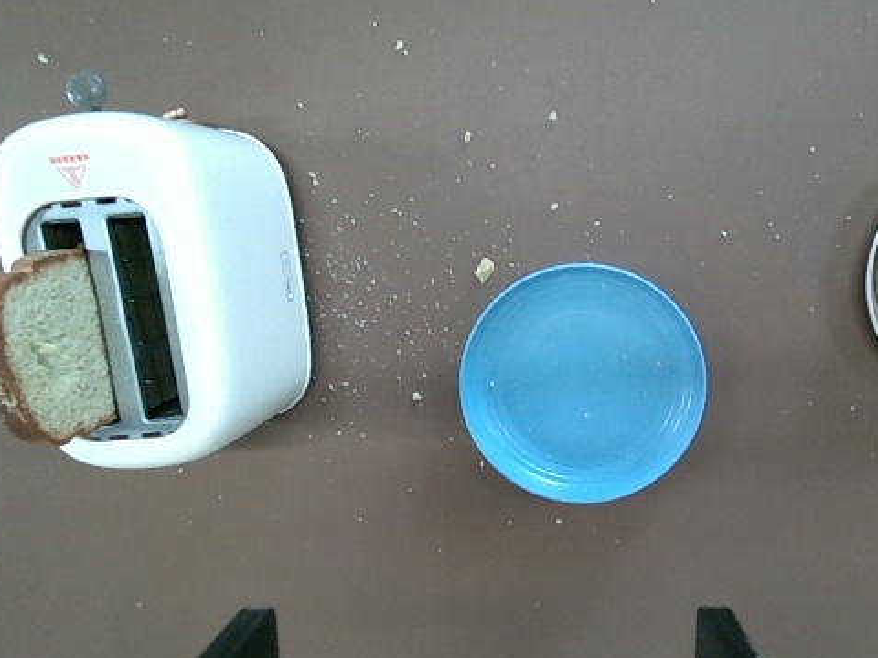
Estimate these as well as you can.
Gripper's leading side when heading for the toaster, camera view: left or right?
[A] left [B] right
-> A
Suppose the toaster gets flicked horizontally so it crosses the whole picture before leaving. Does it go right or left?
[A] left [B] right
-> B
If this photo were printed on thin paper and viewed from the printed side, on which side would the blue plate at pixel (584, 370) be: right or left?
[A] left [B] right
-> B
